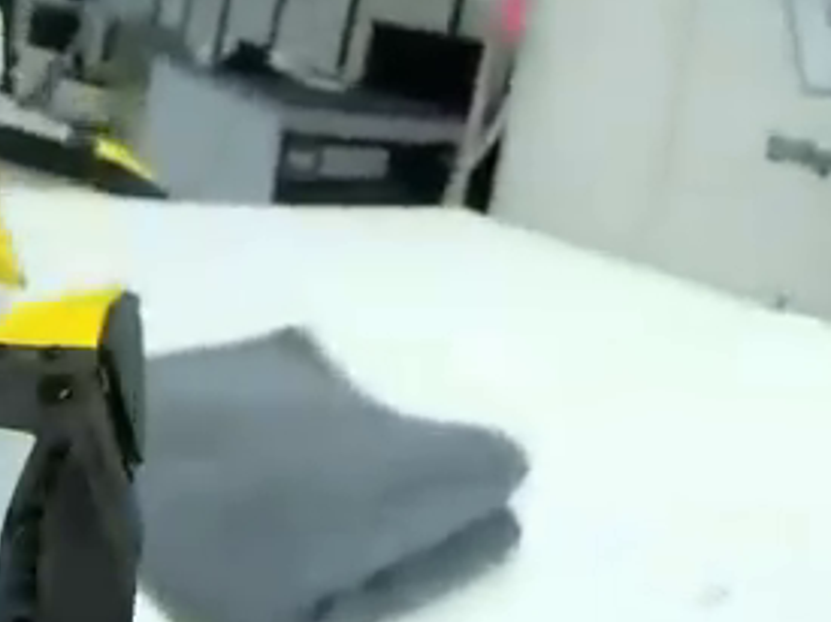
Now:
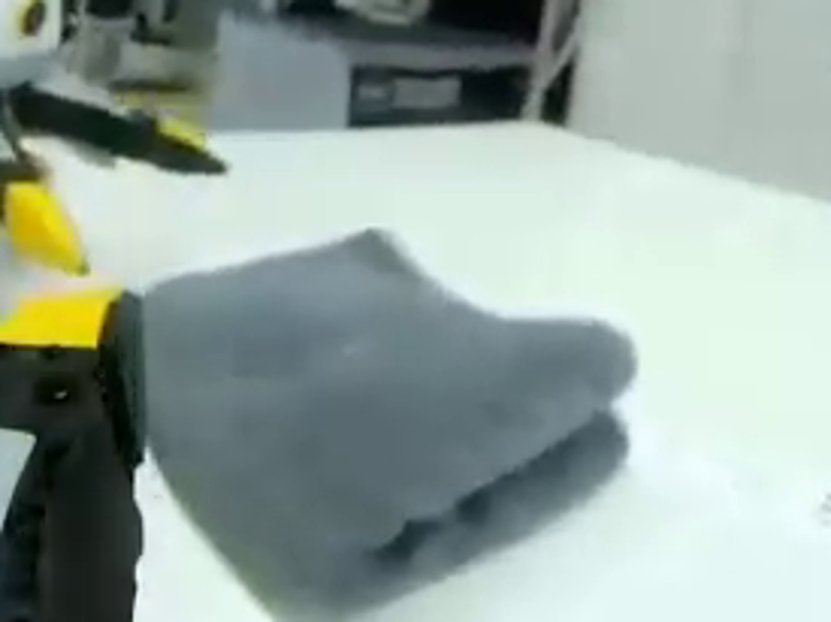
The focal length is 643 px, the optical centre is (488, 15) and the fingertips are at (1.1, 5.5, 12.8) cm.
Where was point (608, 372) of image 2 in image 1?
[504, 473]
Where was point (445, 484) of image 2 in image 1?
[356, 559]
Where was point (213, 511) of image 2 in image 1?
[151, 566]
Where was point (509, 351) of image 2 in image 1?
[415, 450]
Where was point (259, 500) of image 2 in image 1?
[192, 560]
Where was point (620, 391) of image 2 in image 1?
[515, 488]
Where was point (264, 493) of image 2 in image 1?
[196, 554]
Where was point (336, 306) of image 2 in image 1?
[260, 397]
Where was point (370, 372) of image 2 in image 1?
[290, 460]
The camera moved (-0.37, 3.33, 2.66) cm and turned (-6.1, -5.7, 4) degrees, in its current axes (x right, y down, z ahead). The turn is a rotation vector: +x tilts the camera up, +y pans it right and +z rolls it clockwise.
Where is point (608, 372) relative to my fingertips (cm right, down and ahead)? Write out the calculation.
In image 1: (504, 473)
Lens distortion: too large to triangulate
Estimated depth ≈ 23.0 cm
Right of the camera ≈ 4.9 cm
Down from the camera ≈ 14.6 cm
Offset = (right, down, depth) − fingertips = (4.9, 14.6, 23.0) − (1.1, 5.5, 12.8) = (3.8, 9.1, 10.2) cm
Is that point where the fingertips would close? no
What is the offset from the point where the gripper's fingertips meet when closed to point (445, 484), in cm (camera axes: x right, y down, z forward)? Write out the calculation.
In image 1: (356, 559)
Lens distortion: too large to triangulate
Estimated depth ≈ 16.7 cm
Right of the camera ≈ -1.4 cm
Down from the camera ≈ 15.2 cm
Offset = (right, down, depth) − fingertips = (-1.4, 15.2, 16.7) − (1.1, 5.5, 12.8) = (-2.5, 9.7, 3.9) cm
Is that point where the fingertips would close? no
